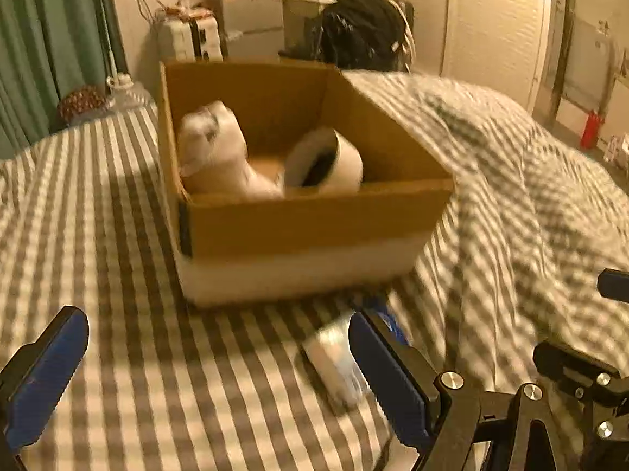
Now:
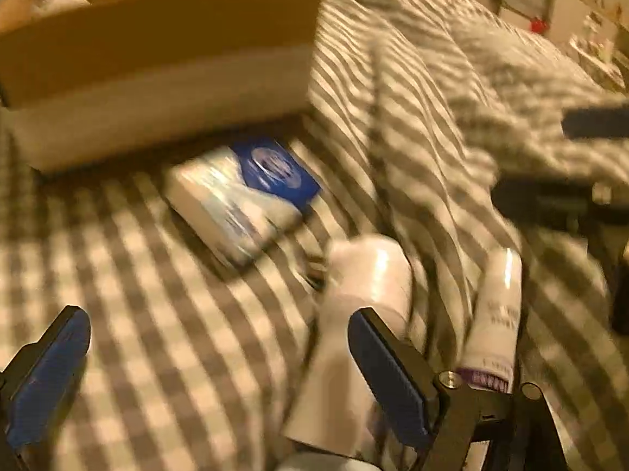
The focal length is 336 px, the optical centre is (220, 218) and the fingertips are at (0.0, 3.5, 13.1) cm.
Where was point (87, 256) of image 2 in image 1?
[236, 387]
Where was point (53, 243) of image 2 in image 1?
[204, 369]
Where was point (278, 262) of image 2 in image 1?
[371, 402]
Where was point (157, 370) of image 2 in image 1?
out of view
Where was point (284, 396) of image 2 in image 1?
out of view
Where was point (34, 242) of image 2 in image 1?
[183, 363]
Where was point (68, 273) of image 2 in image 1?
[220, 400]
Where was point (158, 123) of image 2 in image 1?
[301, 284]
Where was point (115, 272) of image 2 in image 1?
[259, 403]
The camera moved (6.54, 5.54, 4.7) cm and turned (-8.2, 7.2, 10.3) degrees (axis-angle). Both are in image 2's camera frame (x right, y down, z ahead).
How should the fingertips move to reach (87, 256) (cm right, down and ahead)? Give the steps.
In image 1: (236, 387)
Lens distortion: too large to triangulate
Estimated depth ≈ 15.3 cm
Right of the camera ≈ -6.4 cm
Down from the camera ≈ 1.8 cm
Offset = (right, down, depth) − fingertips = (-6.4, 1.8, 15.3) − (0.0, 3.5, 13.1) = (-6.4, -1.7, 2.2) cm
Would closing now pinch that exact spot? no
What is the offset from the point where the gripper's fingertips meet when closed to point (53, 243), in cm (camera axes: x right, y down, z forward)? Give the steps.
In image 1: (204, 369)
Lens distortion: too large to triangulate
Estimated depth ≈ 16.0 cm
Right of the camera ≈ -8.7 cm
Down from the camera ≈ 1.3 cm
Offset = (right, down, depth) − fingertips = (-8.7, 1.3, 16.0) − (0.0, 3.5, 13.1) = (-8.7, -2.2, 2.9) cm
Would closing now pinch that exact spot? no
